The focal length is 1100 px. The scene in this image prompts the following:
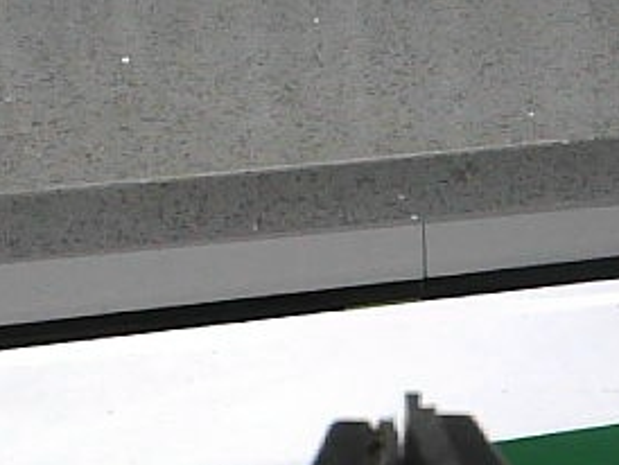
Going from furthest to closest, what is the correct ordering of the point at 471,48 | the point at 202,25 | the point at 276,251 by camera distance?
1. the point at 202,25
2. the point at 471,48
3. the point at 276,251

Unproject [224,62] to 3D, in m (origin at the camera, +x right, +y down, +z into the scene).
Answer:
(-0.051, -0.104, 0.683)

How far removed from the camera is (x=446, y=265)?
0.62 metres

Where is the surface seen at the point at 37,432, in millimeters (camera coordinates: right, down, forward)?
(-134, 99, 562)

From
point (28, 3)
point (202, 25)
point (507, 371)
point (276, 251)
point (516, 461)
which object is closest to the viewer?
point (516, 461)

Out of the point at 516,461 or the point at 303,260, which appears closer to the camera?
the point at 516,461

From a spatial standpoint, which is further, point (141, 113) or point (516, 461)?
point (141, 113)

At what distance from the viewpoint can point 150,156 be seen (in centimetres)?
59.0

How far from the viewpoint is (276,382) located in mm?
576

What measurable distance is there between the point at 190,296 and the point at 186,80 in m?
0.13

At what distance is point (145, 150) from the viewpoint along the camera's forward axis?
595mm

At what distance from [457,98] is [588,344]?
0.508 ft

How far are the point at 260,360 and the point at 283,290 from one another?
0.05m

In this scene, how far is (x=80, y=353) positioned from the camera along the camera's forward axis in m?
0.61

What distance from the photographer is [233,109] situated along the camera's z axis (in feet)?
2.06

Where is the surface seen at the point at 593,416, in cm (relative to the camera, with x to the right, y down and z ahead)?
(13.8, 9.0, 53.3)

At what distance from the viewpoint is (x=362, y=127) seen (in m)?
0.60

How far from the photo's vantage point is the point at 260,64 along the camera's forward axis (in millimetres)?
676

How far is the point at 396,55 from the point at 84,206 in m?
0.21

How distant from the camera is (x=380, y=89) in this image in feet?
2.08

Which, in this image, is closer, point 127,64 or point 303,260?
point 303,260

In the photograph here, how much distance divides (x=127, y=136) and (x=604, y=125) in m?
0.26

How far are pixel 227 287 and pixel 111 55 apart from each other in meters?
0.18
